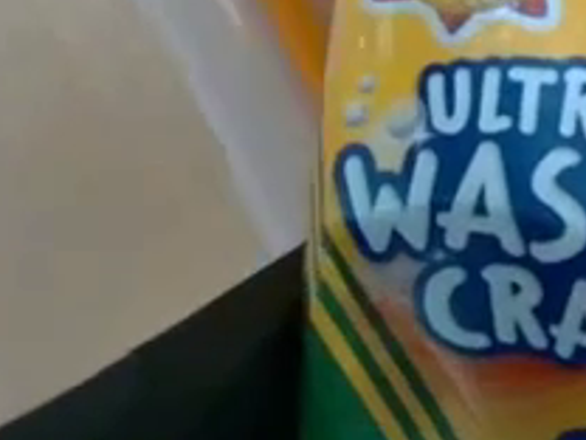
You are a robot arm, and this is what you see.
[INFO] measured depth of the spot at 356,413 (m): 0.076
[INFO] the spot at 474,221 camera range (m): 0.071
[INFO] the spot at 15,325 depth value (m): 0.182
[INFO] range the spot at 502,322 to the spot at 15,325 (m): 0.129
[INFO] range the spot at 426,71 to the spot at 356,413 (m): 0.028
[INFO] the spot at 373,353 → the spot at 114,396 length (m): 0.019
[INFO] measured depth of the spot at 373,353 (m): 0.074
